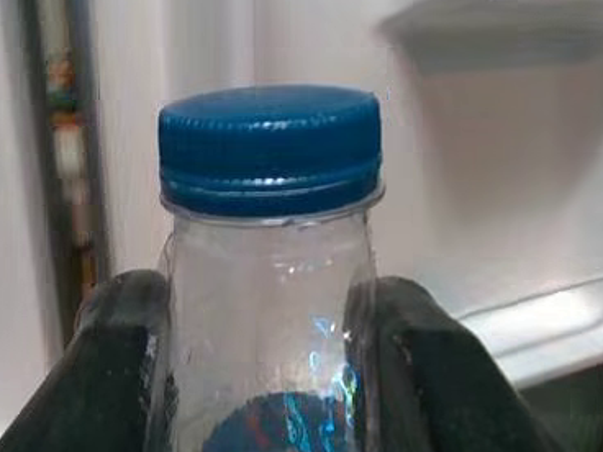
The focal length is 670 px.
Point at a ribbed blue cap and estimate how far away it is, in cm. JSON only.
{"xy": [269, 148], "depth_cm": 7.4}
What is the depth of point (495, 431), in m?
0.061
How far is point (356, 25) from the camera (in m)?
0.363
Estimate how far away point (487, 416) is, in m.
0.063
